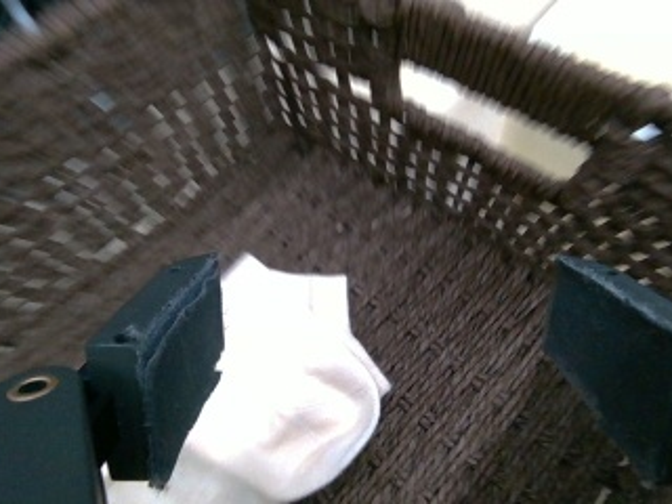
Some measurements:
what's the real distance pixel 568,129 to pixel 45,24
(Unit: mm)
186

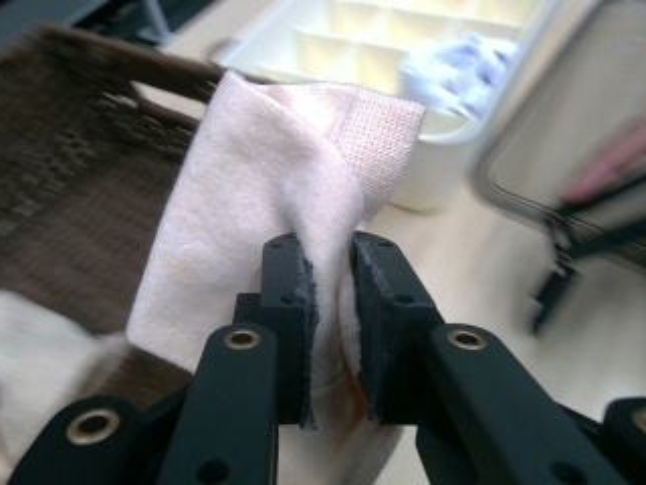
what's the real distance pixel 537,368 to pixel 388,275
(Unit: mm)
208

